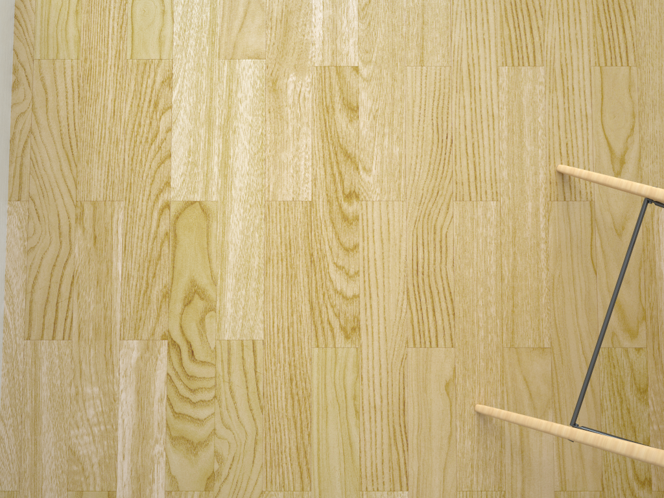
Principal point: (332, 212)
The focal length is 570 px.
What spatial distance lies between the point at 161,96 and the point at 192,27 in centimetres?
13

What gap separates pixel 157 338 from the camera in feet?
3.00

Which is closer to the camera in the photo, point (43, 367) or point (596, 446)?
point (596, 446)

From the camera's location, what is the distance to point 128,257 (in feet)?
3.02

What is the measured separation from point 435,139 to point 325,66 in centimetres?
22

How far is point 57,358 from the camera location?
911 mm

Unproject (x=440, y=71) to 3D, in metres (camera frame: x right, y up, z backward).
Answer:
(0.18, 0.23, -0.94)

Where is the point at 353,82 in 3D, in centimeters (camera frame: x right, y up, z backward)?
(4, 21, -94)

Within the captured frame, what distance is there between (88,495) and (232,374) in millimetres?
290

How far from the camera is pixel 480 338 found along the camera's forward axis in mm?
912

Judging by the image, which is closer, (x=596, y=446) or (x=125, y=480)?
(x=596, y=446)

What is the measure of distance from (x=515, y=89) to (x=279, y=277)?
0.49m

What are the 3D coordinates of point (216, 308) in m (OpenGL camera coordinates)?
(-0.18, -0.15, -0.92)

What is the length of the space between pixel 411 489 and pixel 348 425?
5.5 inches

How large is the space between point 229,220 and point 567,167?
1.77 ft

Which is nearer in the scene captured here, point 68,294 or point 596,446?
point 596,446

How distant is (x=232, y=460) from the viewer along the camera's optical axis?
35.5 inches

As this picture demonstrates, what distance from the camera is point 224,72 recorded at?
3.08 feet

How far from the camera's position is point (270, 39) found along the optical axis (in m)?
0.94

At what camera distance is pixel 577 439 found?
0.68 meters

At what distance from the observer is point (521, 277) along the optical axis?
0.92 meters
